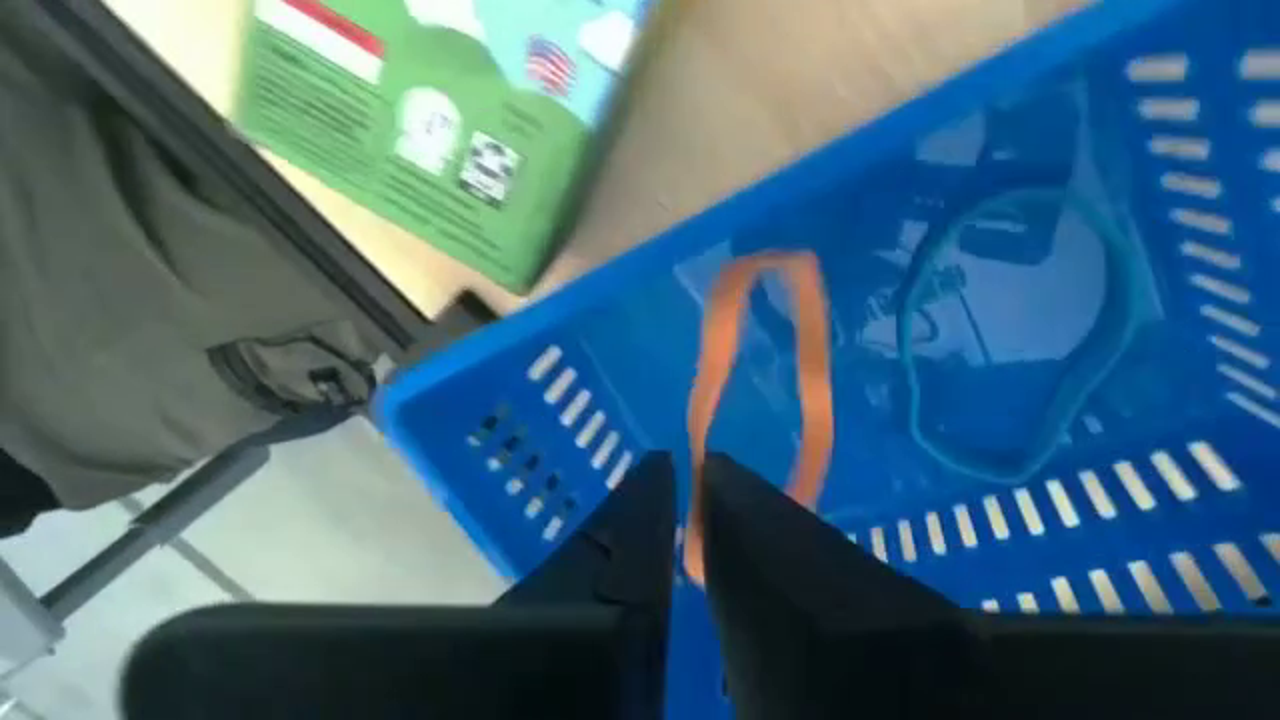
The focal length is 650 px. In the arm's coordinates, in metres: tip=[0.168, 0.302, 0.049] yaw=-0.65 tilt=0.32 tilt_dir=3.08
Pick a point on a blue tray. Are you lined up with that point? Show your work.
Blue tray: at (1041, 341)
Going straight down, the gripper lands at: (745, 317)
Error right in the picture ≈ 0.065 m
Error up in the picture ≈ 0.003 m
Picture right, in the arm's axes = (cos(yaw), sin(yaw)) = (cos(-0.65), sin(-0.65)) = (0.796, -0.605)
Picture up, in the arm's axes = (-sin(yaw), cos(yaw)) = (0.605, 0.796)
Move = error right × picture right + error up × picture up = 0.065 × (0.796, -0.605) + 0.003 × (0.605, 0.796) = (0.054, -0.037) m
Goal = tip + move = (0.168, 0.302) + (0.054, -0.037) = (0.222, 0.265) m
Distance to move = √(0.054² + (-0.037)²) = 0.065 m
Lined up (within 0.02 m)? 0.065 ≥ 0.02, so no
